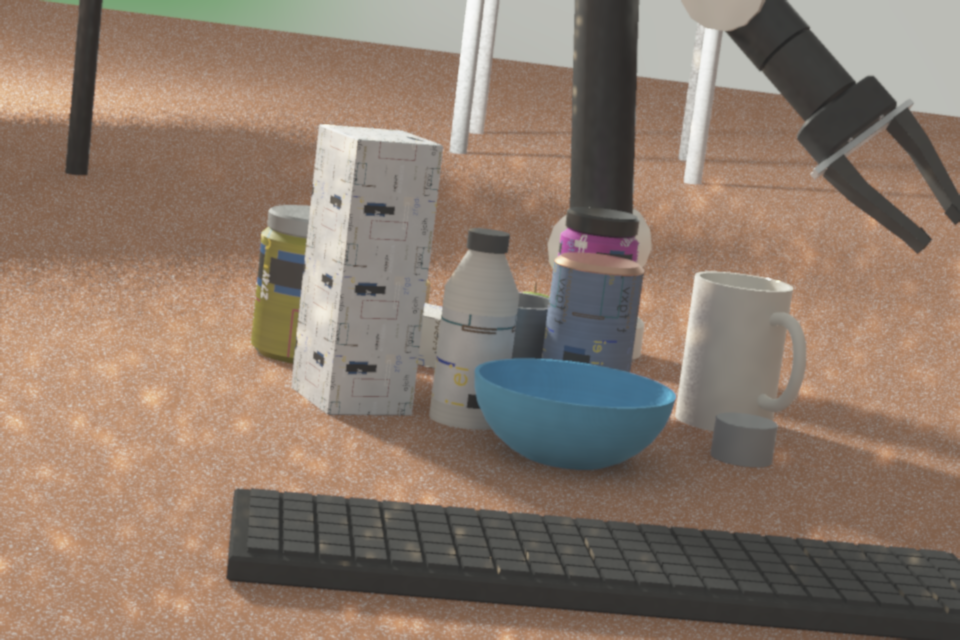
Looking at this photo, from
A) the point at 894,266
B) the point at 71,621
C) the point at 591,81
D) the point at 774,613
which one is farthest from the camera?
the point at 894,266

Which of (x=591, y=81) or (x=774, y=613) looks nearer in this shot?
(x=774, y=613)

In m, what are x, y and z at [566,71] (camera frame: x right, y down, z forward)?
(0.248, -0.713, 5.807)

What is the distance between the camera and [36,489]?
1.17 meters

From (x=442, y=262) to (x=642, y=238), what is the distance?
44.5 centimetres

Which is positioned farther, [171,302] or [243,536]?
[171,302]

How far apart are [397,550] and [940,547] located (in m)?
0.39

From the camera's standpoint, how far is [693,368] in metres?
1.53

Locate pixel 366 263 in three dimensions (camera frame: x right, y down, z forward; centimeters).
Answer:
(-7.9, -3.9, 141.4)

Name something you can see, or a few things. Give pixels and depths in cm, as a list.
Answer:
- bottle (473, 327): 142.4 cm
- cylinder (744, 440): 142.3 cm

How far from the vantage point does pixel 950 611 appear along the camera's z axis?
109.8 cm

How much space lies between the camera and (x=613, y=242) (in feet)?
4.99

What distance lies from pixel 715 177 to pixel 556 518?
2254 mm

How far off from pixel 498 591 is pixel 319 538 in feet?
0.33

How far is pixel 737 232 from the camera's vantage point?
8.862ft

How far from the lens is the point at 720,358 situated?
1514 millimetres

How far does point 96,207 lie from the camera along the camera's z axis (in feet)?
7.34

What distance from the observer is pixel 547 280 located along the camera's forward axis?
212.1 cm
